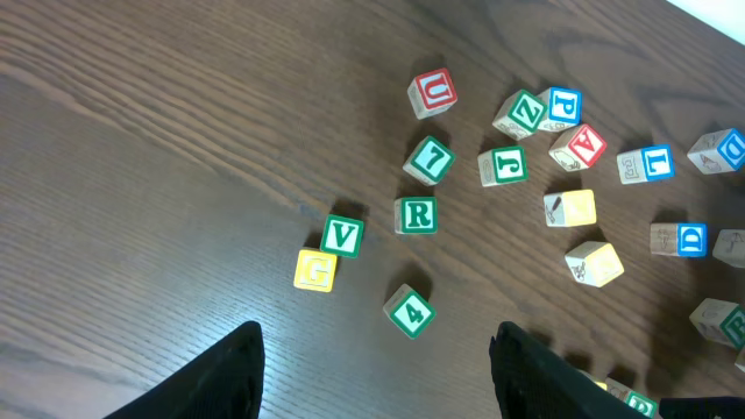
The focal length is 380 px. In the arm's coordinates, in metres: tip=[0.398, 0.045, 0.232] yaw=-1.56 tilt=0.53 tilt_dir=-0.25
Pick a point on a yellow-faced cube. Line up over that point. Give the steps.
Yellow-faced cube: at (314, 271)
Where the gripper would land: (333, 266)
Offset right in the image ≈ -0.015 m
Offset up in the image ≈ -0.004 m
Image right, in the arm's axes = (cos(yaw), sin(yaw)) = (cos(-1.56), sin(-1.56)) = (0.011, -1.000)
Image up, in the arm's axes = (-sin(yaw), cos(yaw)) = (1.000, 0.011)
Move = offset right × image right + offset up × image up = -0.015 × (0.011, -1.000) + (-0.004) × (1.000, 0.011) = (-0.004, 0.015) m
New position = tip + move = (0.398, 0.045) + (-0.004, 0.015) = (0.394, 0.060) m
Length of the move = √((-0.004)² + 0.015²) = 0.016 m
Already lined up (within 0.02 m)? 0.016 < 0.02, so yes
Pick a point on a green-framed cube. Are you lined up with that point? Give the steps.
Green-framed cube: at (345, 228)
Where the gripper would land: (333, 266)
Offset right in the image ≈ 0.009 m
Offset up in the image ≈ 0.030 m
Image right, in the arm's axes = (cos(yaw), sin(yaw)) = (cos(-1.56), sin(-1.56)) = (0.011, -1.000)
Image up, in the arm's axes = (-sin(yaw), cos(yaw)) = (1.000, 0.011)
Move = offset right × image right + offset up × image up = 0.009 × (0.011, -1.000) + 0.030 × (1.000, 0.011) = (0.030, -0.009) m
New position = tip + move = (0.398, 0.045) + (0.030, -0.009) = (0.428, 0.036) m
Length of the move = √(0.030² + (-0.009)²) = 0.031 m
Lined up (within 0.02 m)? 0.031 ≥ 0.02, so no
